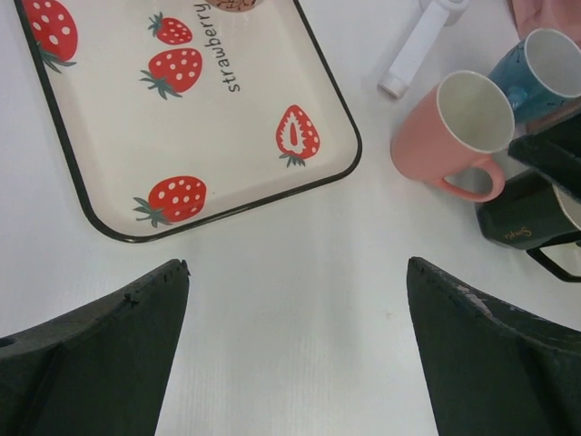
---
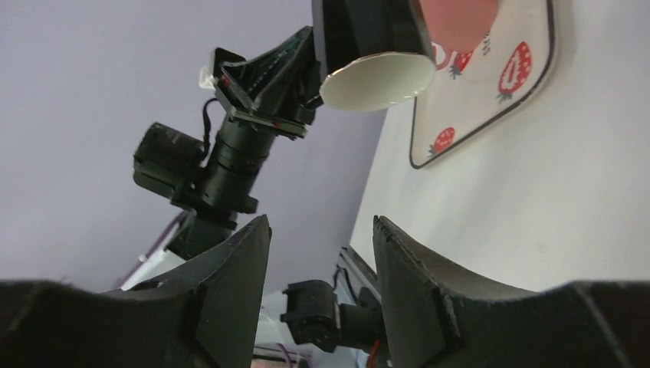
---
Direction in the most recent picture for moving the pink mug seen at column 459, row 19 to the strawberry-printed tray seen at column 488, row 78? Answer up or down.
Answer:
down
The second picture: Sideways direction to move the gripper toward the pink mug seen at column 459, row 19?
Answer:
right
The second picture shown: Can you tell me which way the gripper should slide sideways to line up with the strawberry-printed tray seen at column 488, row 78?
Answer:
right
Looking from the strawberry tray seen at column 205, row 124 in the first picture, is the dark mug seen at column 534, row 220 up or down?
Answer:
down
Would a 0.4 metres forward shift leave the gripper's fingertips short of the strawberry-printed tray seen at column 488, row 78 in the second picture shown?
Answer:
no
